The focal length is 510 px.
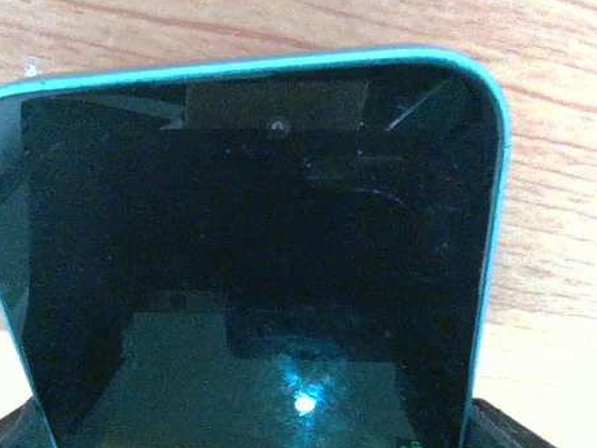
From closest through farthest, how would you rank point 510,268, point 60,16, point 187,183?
1. point 187,183
2. point 60,16
3. point 510,268

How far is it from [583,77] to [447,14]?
31mm

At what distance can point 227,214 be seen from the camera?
0.072 m

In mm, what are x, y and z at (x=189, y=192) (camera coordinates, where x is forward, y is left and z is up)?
(70, 15, 4)

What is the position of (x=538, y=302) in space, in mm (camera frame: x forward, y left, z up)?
(121, -55, -18)

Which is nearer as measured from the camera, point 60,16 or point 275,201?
point 275,201

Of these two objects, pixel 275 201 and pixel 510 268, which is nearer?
pixel 275 201

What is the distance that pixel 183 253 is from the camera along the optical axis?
0.244 ft

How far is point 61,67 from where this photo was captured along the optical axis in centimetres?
9.5

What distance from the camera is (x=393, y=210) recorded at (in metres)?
0.074

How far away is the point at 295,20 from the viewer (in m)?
0.098

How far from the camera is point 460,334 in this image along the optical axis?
0.082 meters

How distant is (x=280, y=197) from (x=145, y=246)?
0.021 m

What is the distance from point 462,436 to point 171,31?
9.1 centimetres

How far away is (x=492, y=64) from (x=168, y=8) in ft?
0.210

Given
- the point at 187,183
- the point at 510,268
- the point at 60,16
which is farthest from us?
the point at 510,268

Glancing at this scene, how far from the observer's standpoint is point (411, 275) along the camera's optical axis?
78mm

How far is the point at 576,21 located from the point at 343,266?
72 millimetres

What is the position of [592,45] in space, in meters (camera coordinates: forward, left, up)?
(0.107, -0.058, 0.035)

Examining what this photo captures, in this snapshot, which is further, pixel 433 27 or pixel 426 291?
pixel 433 27

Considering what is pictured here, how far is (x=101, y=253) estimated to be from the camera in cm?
7.4

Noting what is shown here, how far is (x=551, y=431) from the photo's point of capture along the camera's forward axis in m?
0.131

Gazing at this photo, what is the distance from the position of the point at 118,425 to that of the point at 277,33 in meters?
0.079
